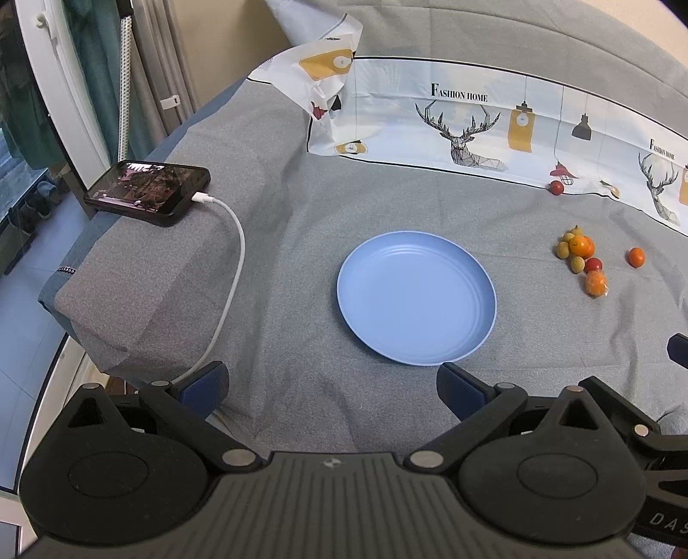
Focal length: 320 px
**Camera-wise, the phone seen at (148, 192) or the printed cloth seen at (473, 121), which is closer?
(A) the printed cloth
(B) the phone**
(B) the phone

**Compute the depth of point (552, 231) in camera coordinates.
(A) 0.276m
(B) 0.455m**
(B) 0.455m

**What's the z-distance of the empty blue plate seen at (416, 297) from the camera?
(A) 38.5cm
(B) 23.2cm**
(A) 38.5cm

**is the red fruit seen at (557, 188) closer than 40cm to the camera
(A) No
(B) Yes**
(A) No

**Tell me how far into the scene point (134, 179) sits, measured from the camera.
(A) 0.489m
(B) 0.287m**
(B) 0.287m

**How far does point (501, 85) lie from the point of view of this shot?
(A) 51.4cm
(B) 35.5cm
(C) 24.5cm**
(A) 51.4cm

